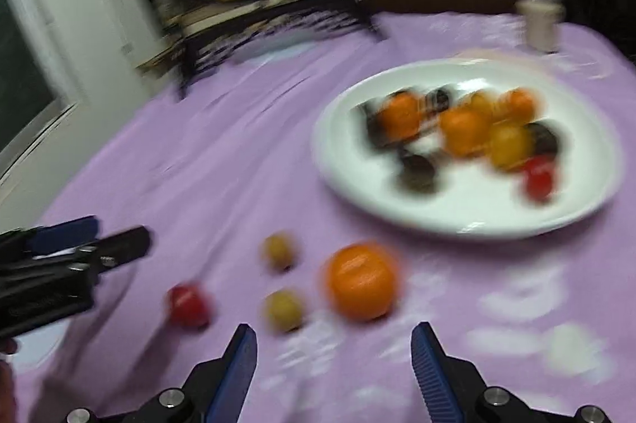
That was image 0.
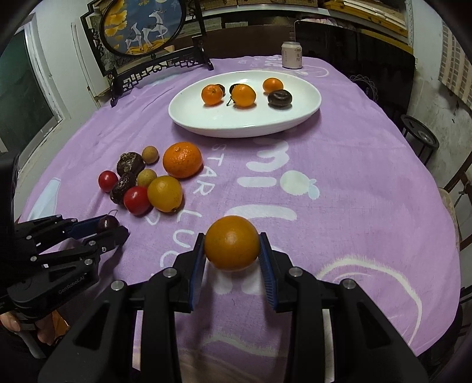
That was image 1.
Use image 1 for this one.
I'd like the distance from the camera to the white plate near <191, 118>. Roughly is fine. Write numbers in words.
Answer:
Two hundred seventy-nine millimetres.
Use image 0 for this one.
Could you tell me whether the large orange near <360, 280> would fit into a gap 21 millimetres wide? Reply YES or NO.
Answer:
NO.
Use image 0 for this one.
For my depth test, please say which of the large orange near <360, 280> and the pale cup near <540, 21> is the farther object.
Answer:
The pale cup.
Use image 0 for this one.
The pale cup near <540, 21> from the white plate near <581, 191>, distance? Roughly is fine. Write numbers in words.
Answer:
Three hundred fifty-five millimetres.
